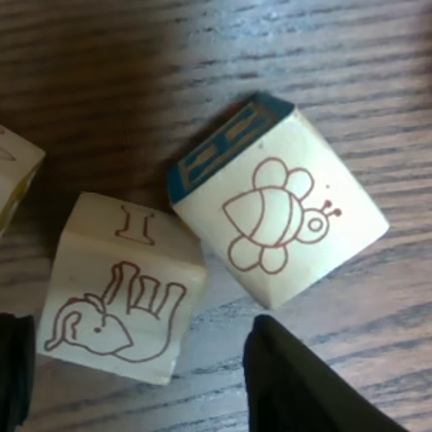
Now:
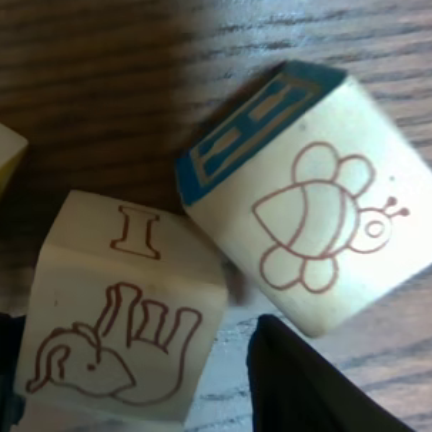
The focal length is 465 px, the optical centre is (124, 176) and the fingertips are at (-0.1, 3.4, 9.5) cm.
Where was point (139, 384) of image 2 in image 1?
[135, 344]
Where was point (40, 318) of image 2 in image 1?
[58, 289]
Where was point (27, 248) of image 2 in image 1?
[43, 241]
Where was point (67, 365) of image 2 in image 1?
[78, 328]
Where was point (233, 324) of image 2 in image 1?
[216, 305]
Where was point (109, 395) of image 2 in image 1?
[111, 353]
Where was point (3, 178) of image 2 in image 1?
[27, 183]
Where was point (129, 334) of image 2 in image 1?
[128, 303]
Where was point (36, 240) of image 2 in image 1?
[50, 234]
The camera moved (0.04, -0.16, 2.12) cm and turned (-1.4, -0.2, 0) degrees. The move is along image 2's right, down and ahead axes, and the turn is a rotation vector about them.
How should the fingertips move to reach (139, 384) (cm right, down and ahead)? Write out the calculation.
Match in image 1: (135, 344)
Lens distortion: small
Without the rotation = (135, 344) rotated by (1.4, 0.2, 0) degrees = (137, 331)
Disparity in y = 331 - 384 = -53 px
Pixels from centre = 331 - 176 = 155 px
Depth = (focal length · move down - pixels from centre · move ahead) / disparity = (465 · (-0.16) - 155 · 2.12) / (-53) = (-74.4 - 328.6) / (-53) = -403 / (-53) = 7.6 cm
Right of the camera = (x - centre x) · depth / focal length = (139 - 124) · 7.6 / 465 = 0.2 cm
Down from the camera = (y - centre y) · depth / focal length = (384 - 176) · 7.6 / 465 = 3.4 cm
From the fingertips = (right, down, depth) - fingertips = (0.2, 3.4, 7.6) - (-0.1, 3.4, 9.5) = (0.3, 0.0, -1.9) cm
Between the fingers? yes
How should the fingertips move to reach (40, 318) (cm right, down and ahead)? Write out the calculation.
Match in image 1: (58, 289)
Lens distortion: small
Without the rotation = (58, 289) rotated by (1.4, 0.2, 0) degrees = (60, 277)
Disparity in y = 277 - 318 = -41 px
Pixels from centre = 277 - 176 = 101 px
Depth = (focal length · move down - pixels from centre · move ahead) / disparity = (465 · (-0.16) - 101 · 2.12) / (-41) = (-74.4 - 214.12) / (-41) = -288.52 / (-41) = 7.0 cm
Right of the camera = (x - centre x) · depth / focal length = (40 - 124) · 7.0 / 465 = -1.3 cm
Down from the camera = (y - centre y) · depth / focal length = (318 - 176) · 7.0 / 465 = 2.1 cm
From the fingertips = (right, down, depth) - fingertips = (-1.3, 2.1, 7.0) - (-0.1, 3.4, 9.5) = (-1.2, -1.3, -2.5) cm
Between the fingers? no
